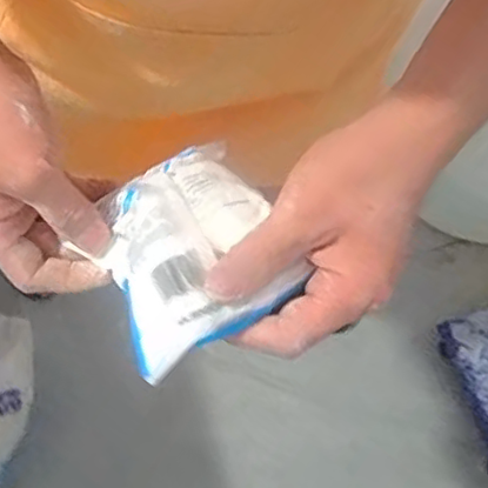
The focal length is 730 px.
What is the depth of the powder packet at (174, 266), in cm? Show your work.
Endpoints: (139, 372), (311, 267)
Actual size ~ 10.7 cm
Size in the image = sqrt((311 - 139)**2 + (372 - 267)**2) = 202 px
Distance = focal length * actual size / size in the image = 730 * 10.7 / 202 = 38.7 cm
